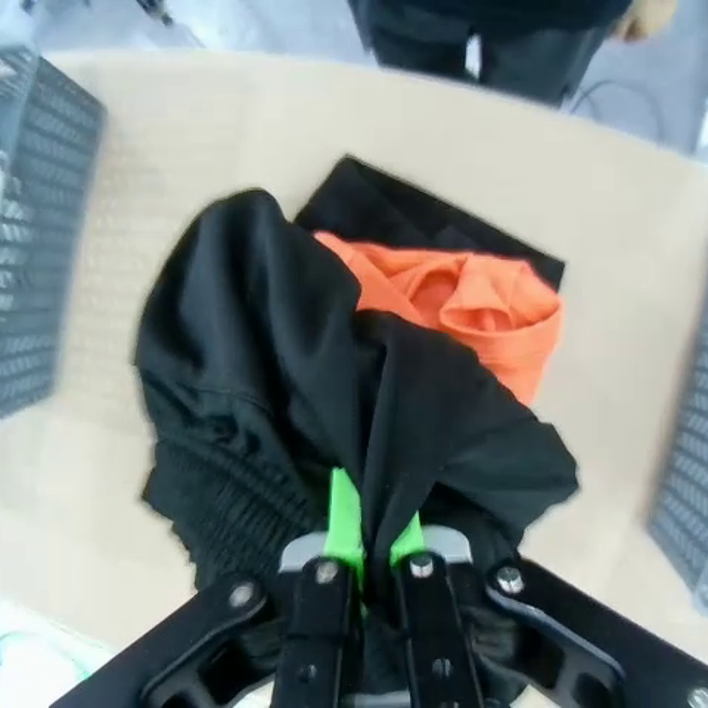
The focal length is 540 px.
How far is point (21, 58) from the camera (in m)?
0.285
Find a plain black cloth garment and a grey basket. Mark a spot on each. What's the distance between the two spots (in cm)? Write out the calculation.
Plain black cloth garment: at (362, 205), depth ≈ 36.7 cm
Grey basket: at (5, 95), depth ≈ 36.9 cm
Gap across the image ≈ 38.7 cm
Depth gap = 36.9 - 36.7 = 0.2 cm
Distance = √(gap across the image² + depth gap²) = √(38.7² + 0.2²) = 38.7 cm
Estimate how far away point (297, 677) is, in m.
0.075
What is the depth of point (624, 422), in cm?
42.3
